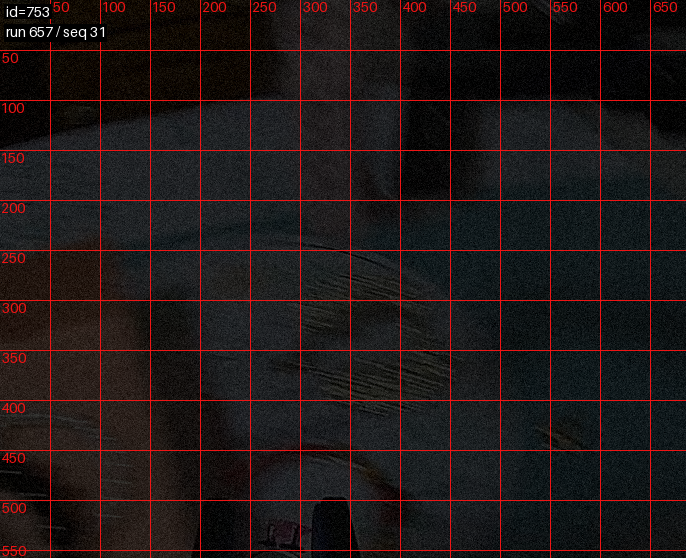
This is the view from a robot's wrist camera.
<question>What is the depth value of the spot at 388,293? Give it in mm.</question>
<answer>309</answer>
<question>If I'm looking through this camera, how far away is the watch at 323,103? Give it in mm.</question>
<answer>126</answer>
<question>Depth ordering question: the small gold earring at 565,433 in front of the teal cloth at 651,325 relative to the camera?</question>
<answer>Yes.</answer>
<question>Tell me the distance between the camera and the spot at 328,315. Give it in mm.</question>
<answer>293</answer>
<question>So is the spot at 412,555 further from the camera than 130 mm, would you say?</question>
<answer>Yes.</answer>
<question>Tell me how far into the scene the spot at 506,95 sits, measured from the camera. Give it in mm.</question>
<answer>160</answer>
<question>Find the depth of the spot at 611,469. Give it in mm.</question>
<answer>246</answer>
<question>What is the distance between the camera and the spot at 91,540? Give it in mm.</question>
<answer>198</answer>
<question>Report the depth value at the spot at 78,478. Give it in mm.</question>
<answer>215</answer>
